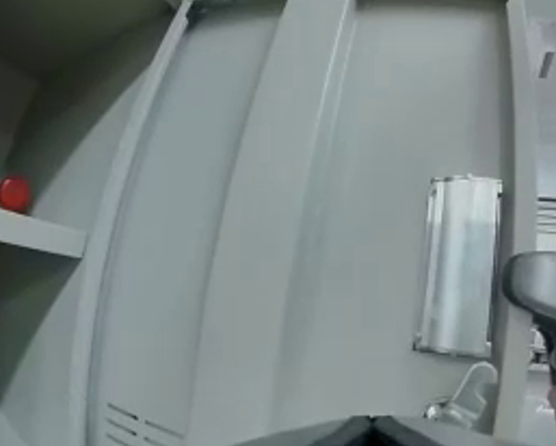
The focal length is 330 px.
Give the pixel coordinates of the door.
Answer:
(364,185)

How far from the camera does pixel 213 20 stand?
261 mm

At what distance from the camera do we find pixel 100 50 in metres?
0.38

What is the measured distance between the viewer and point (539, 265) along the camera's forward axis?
0.10 m

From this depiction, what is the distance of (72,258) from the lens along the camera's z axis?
0.872ft

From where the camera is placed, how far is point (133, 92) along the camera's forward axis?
0.29 m

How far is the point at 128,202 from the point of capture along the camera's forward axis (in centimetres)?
23.2

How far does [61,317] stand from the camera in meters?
0.26

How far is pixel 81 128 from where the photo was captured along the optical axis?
13.07 inches
